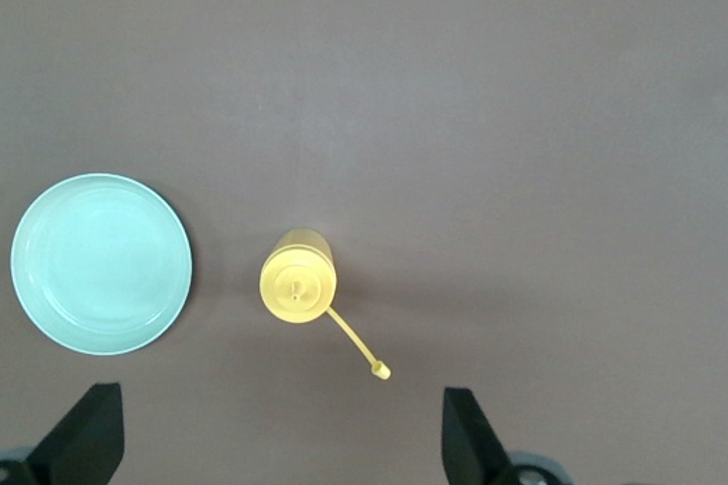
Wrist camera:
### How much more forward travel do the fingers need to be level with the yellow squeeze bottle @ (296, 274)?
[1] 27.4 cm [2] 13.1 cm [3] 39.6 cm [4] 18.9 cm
[1]

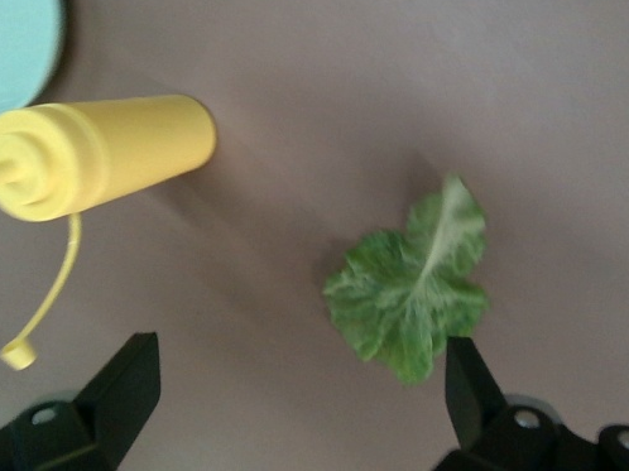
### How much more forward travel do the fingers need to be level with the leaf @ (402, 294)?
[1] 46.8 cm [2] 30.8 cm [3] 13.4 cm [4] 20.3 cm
[4]

